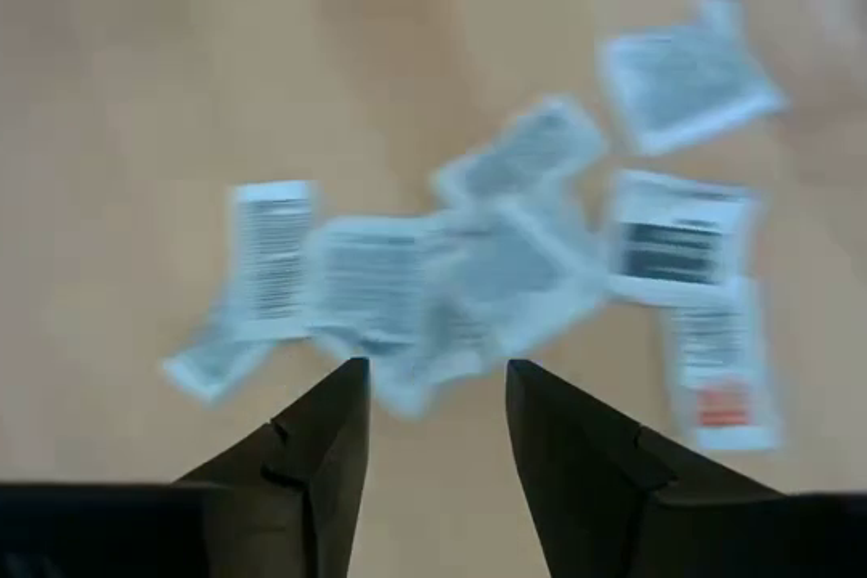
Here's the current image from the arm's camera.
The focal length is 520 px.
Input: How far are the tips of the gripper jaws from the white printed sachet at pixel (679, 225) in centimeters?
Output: 12.6 cm
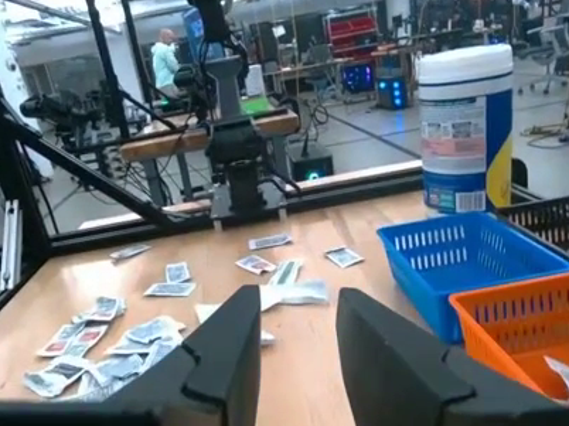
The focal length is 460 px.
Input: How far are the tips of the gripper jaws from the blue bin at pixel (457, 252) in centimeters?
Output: 44.0 cm
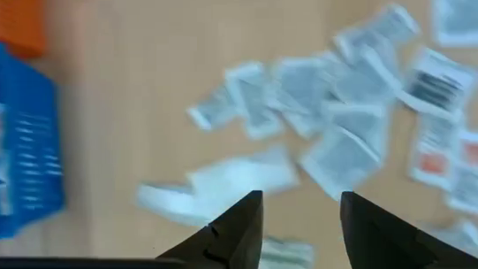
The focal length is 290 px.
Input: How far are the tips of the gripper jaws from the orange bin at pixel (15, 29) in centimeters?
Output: 29.1 cm
